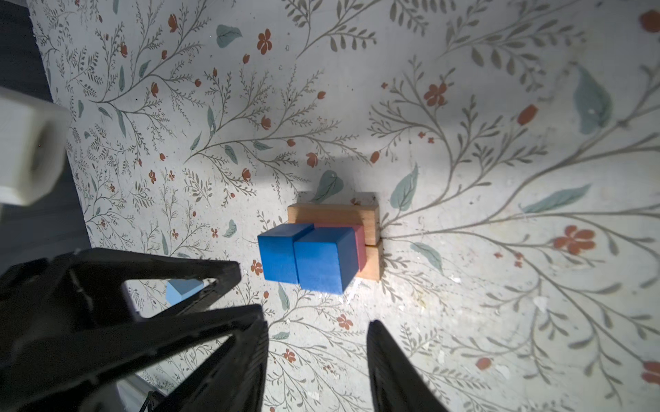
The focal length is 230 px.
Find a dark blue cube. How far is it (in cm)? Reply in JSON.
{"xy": [326, 249], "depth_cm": 13.1}
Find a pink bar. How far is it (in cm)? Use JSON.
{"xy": [358, 228], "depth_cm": 16.0}
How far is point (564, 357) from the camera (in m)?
0.137
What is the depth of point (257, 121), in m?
0.213
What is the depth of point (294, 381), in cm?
25.4
